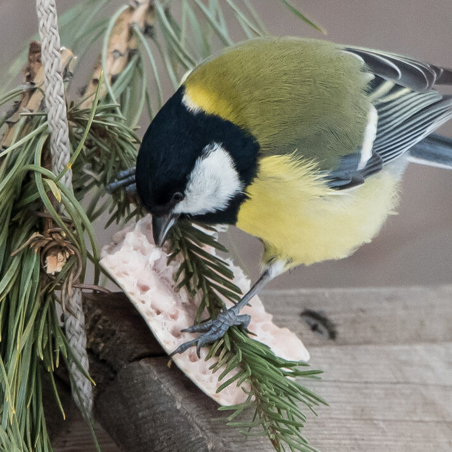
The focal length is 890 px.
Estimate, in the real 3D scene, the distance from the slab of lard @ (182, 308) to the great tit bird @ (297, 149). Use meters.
0.068
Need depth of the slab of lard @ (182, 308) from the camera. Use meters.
0.267
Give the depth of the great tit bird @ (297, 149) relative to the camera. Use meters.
0.295
